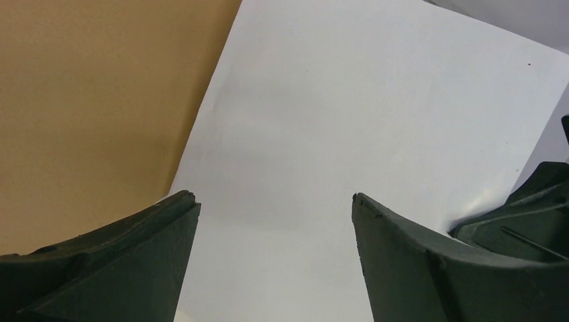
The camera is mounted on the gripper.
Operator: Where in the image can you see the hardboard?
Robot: (93, 100)
